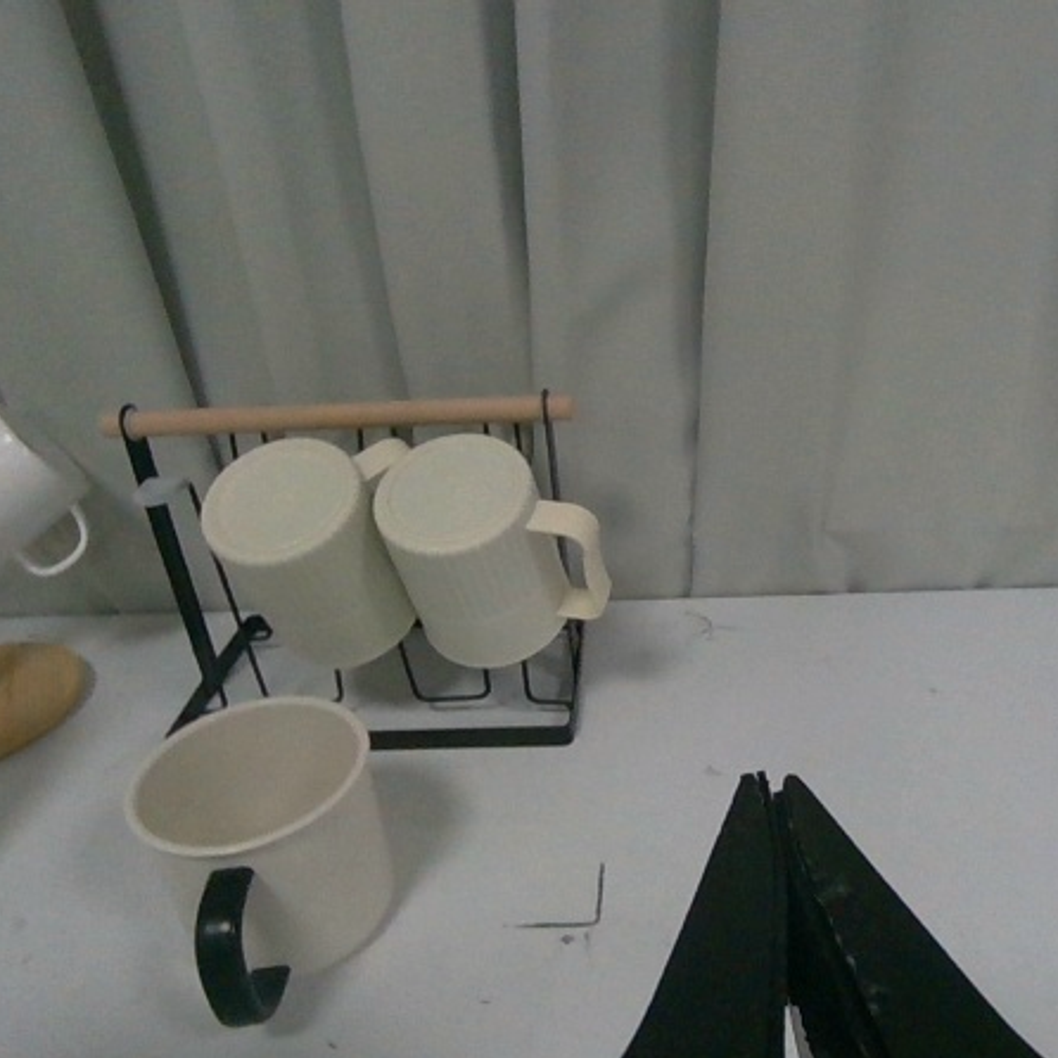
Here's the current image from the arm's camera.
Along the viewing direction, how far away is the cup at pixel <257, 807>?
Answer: About 0.436 meters
